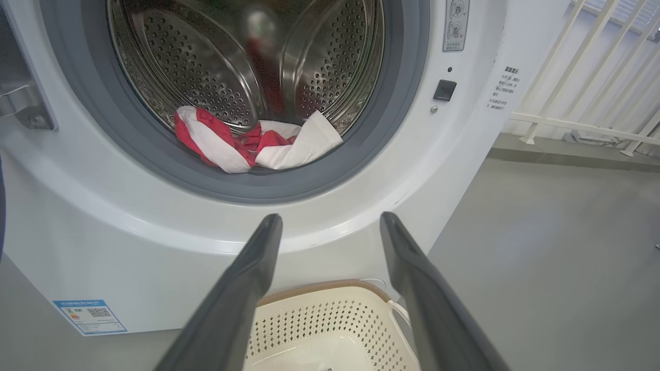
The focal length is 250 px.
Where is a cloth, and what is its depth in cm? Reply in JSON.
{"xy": [280, 146], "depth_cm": 35.4}
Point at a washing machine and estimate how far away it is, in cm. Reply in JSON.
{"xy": [134, 219], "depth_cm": 29.3}
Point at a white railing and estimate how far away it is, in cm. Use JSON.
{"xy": [601, 102], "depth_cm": 137.6}
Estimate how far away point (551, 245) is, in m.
0.868
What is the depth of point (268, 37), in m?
0.511
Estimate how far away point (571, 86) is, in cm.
130.5
